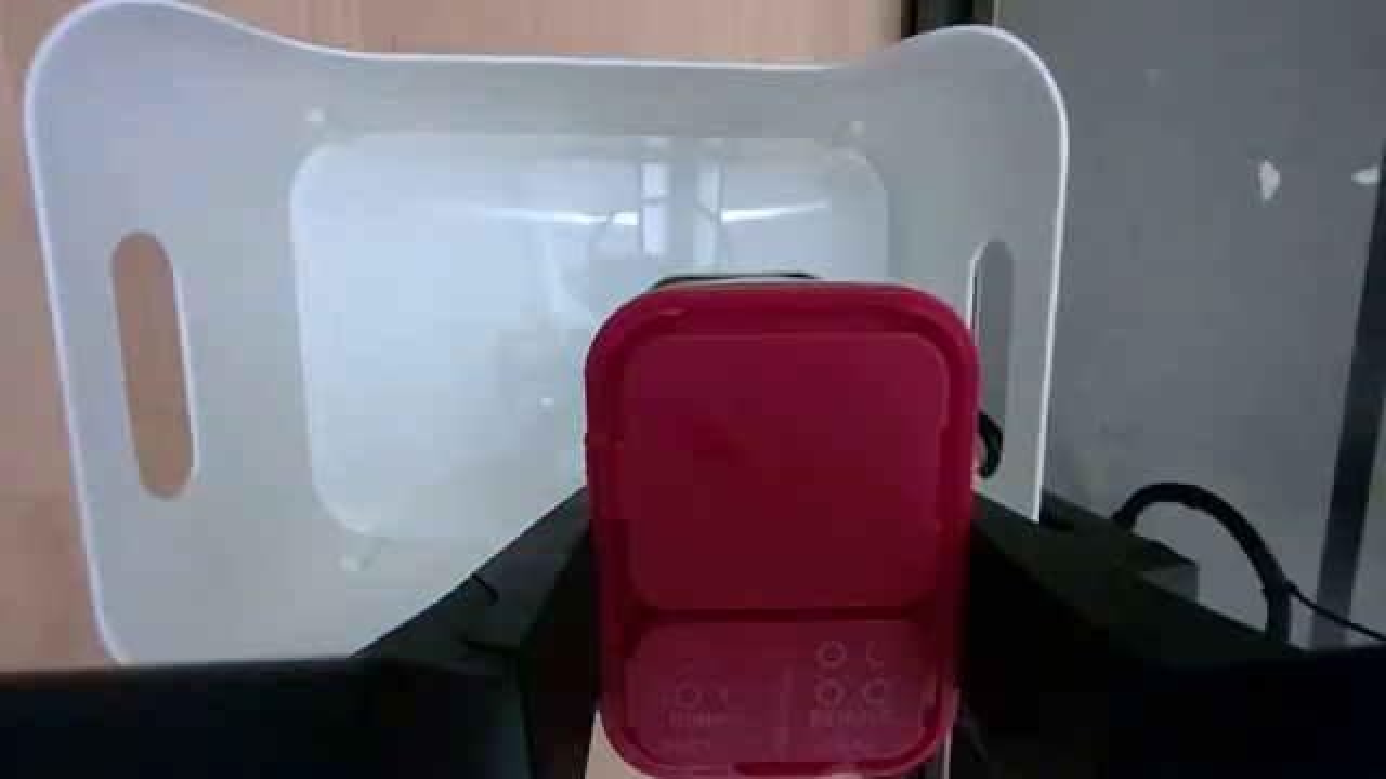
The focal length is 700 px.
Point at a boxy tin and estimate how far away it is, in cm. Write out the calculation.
Location: (782, 520)
Edge pixels: (592, 529), (969, 529)
Apparent span = 969 - 592 = 377 px
Real span ≈ 4.6 cm
Distance = focal length * real span / apparent span = 700 * 4.6 / 377 = 8.5 cm
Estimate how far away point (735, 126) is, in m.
0.203
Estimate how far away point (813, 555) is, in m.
0.084
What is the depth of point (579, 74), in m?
0.174
